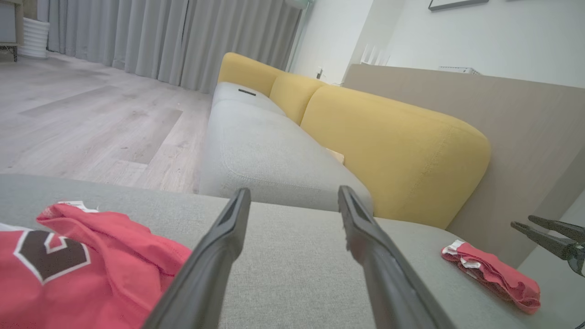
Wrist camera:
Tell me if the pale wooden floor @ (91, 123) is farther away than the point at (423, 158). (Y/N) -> Y
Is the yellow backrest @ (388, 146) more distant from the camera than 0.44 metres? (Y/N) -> Y
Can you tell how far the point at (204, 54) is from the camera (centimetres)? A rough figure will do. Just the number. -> 317
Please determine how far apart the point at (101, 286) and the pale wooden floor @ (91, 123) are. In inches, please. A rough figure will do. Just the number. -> 62
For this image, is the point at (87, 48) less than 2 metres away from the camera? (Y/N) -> N
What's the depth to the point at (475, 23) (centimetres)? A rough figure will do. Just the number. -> 118
